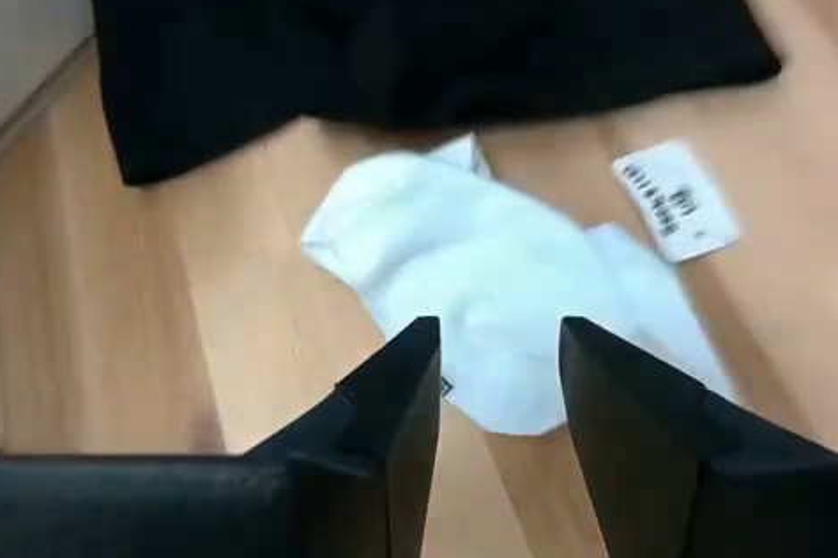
the black garment at (403, 27) distance from lens (meters): 0.213
the paper tag at (672, 188) longest dimension (meters): 0.048
